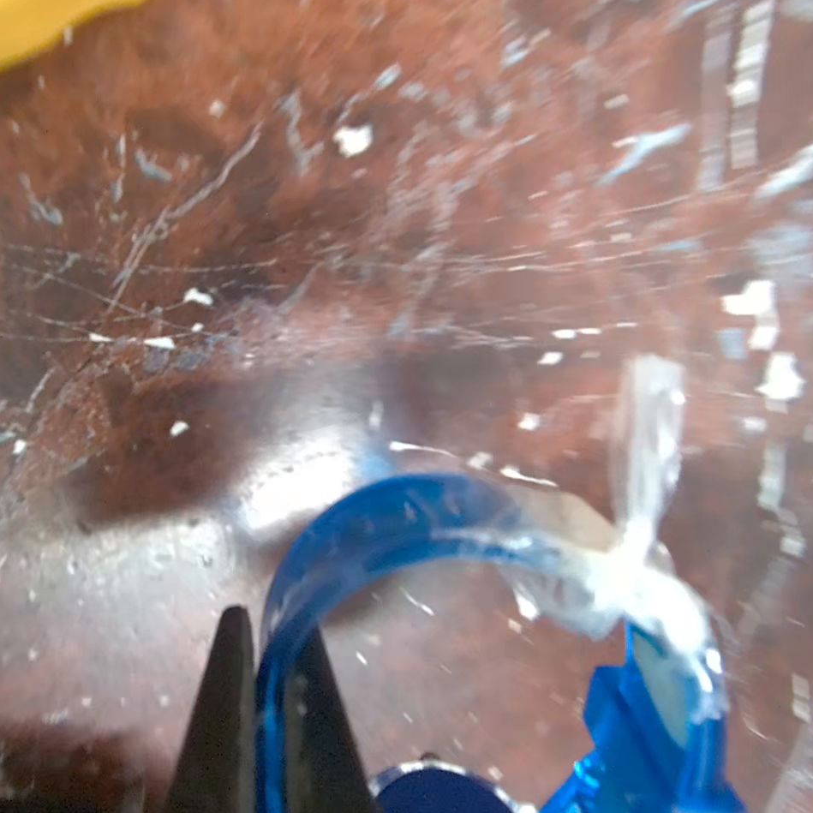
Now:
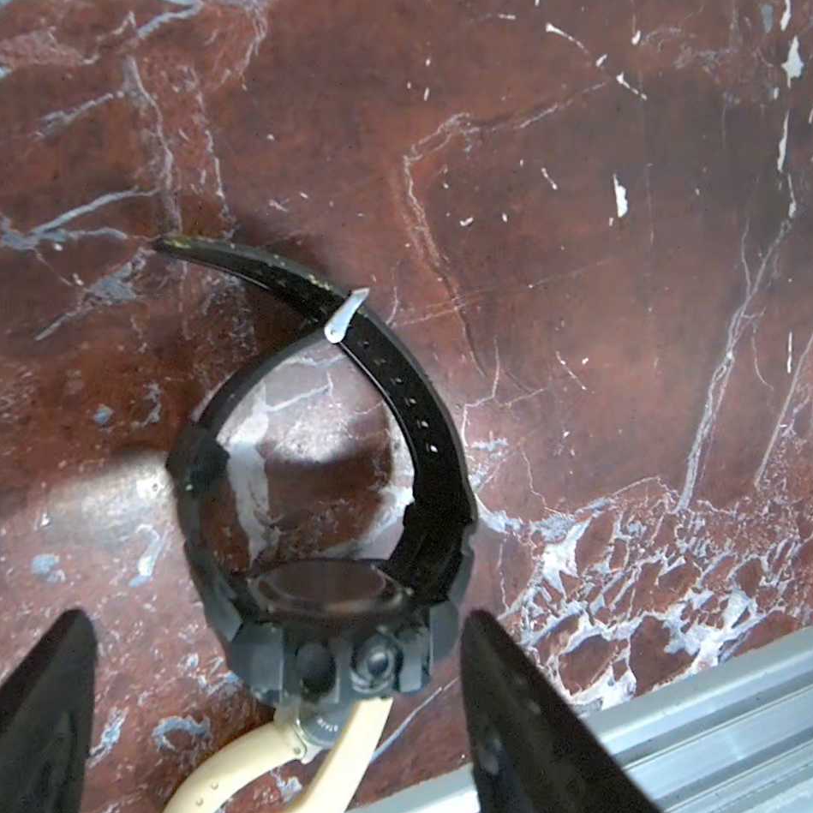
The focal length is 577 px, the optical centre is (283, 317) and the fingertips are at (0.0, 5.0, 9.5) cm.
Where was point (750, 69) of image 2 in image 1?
[711, 409]
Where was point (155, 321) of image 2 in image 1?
out of view
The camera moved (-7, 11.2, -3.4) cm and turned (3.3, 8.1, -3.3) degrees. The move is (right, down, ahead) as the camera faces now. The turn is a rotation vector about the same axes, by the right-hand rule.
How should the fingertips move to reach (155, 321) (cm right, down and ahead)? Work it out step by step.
Match in image 1: out of view, so can't triangulate
Depth ≈ 14.1 cm
Right of the camera = (x − centre x) × depth / focal length = (155 − 283) × 14.1 / 577 = -3.1 cm
Down from the camera = (y − centre y) × depth / focal length = (321 − 317) × 14.1 / 577 = 0.1 cm
From the fingertips = (right, down, depth) − fingertips = (-3.1, 0.1, 14.1) − (0.0, 5.0, 9.5) = (-3.1, -4.9, 4.6) cm
Between the fingers? no
